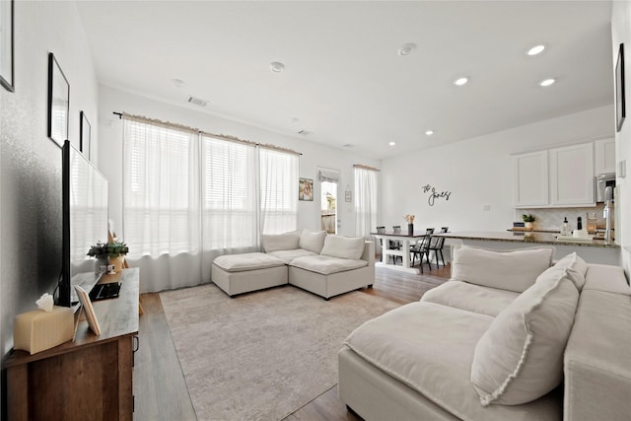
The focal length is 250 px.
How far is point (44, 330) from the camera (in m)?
0.99
